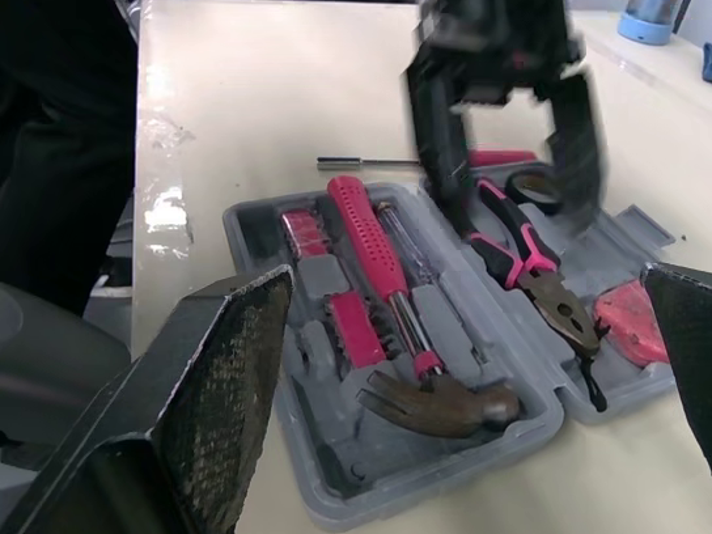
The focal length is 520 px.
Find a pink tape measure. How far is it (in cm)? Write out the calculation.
Position in the image: (634, 322)
Endpoints: (615, 287), (641, 367)
Span in the image = √((641 - 615)² + (367 - 287)²) = 84 px
Actual span ≈ 4.9 cm
Distance from the camera = focal length · actual span / span in the image = 520 · 4.9 / 84 = 30.3 cm
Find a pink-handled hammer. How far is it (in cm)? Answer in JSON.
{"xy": [394, 297], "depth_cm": 26.8}
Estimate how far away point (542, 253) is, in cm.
30.7
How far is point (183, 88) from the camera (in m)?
0.470
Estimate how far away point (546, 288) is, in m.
0.288
